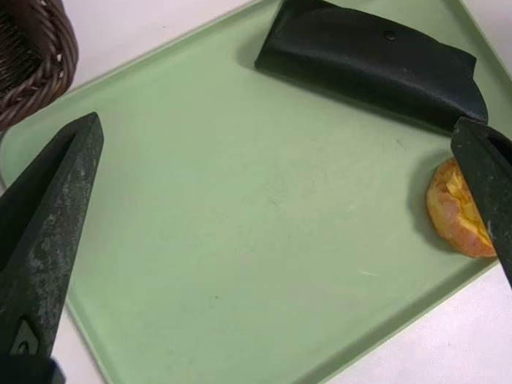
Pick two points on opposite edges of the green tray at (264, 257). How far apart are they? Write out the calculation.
Actual size ≈ 27.3 cm
Edge pixels: (209, 24), (374, 346)
Size in pixels = √((374 - 209)² + (346 - 24)²) = 362 px
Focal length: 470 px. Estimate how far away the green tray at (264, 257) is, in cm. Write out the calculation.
Distance from the camera = focal length · actual size / size in pixels = 470 · 27.3 / 362 = 35.4 cm
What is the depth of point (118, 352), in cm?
32.6
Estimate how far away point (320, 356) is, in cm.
33.8
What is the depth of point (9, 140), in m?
0.34
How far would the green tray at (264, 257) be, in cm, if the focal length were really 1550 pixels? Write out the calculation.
Distance from the camera = focal length · actual size / size in pixels = 1550 · 27.3 / 362 = 116.9 cm
